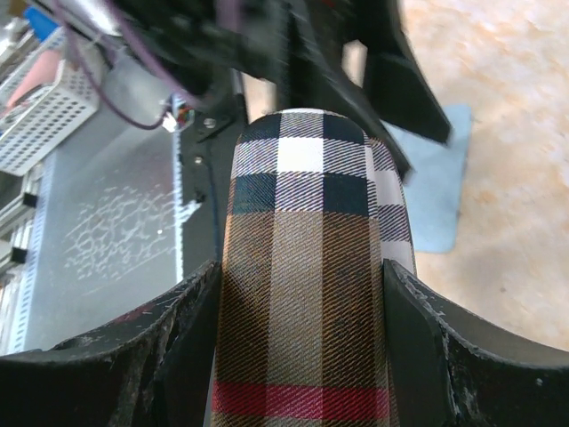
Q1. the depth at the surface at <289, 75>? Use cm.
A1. ~21.6 cm

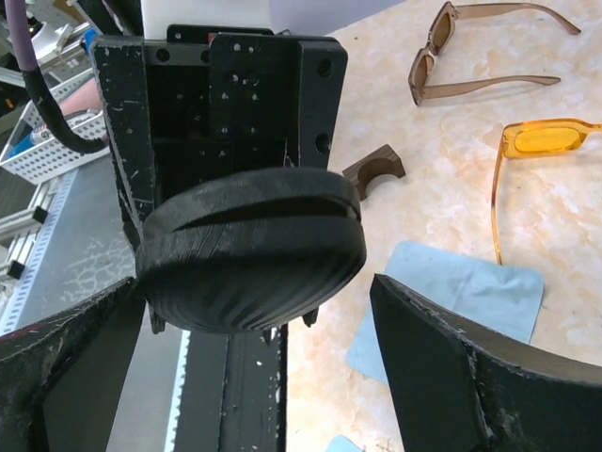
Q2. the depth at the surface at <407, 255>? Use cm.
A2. ~41.8 cm

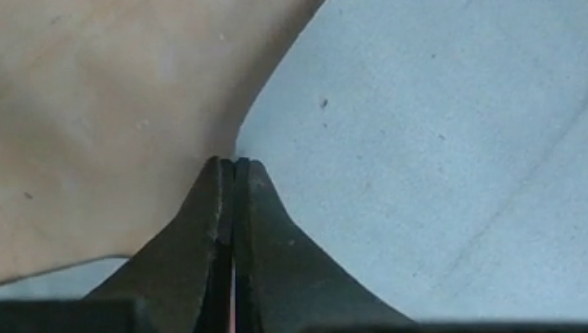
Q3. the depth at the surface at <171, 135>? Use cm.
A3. ~15.9 cm

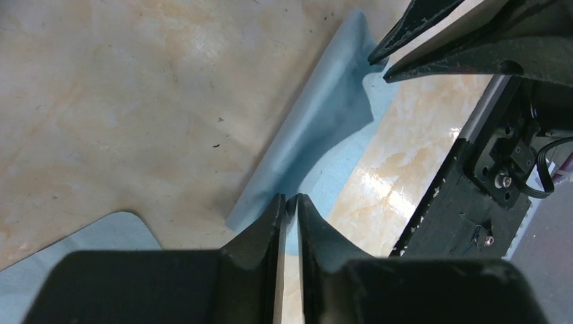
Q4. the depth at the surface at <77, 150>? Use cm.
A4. ~13.0 cm

